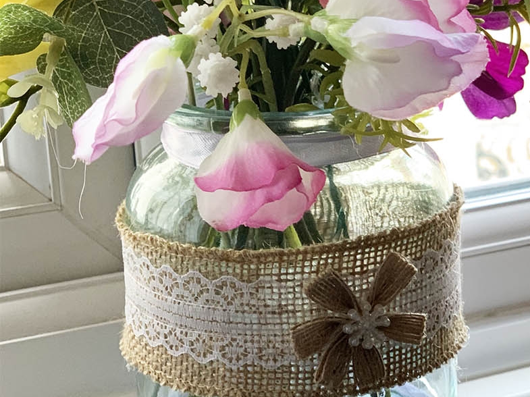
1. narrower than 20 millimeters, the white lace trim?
No
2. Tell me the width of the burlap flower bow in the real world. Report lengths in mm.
50 millimeters
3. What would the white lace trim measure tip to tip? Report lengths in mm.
115 millimeters
